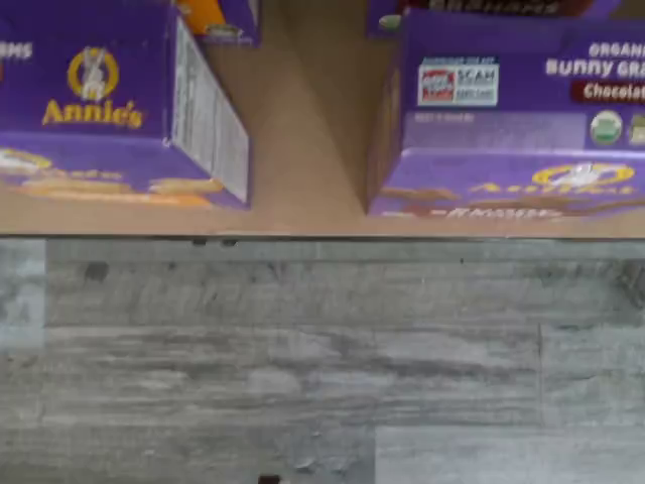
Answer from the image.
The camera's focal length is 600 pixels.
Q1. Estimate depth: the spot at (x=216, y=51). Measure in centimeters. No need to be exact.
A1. The camera is 39 centimeters from the spot at (x=216, y=51).

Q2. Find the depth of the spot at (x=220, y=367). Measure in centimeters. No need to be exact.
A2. 46 centimeters, roughly.

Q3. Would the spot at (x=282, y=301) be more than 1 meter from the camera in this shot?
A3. no

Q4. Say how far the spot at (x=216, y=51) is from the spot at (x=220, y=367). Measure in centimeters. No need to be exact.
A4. It's about 22 centimeters.

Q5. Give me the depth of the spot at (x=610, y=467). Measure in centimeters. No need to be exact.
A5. Approximately 46 centimeters.

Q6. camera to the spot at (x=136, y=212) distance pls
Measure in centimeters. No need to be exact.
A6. It's roughly 39 centimeters from the lens.

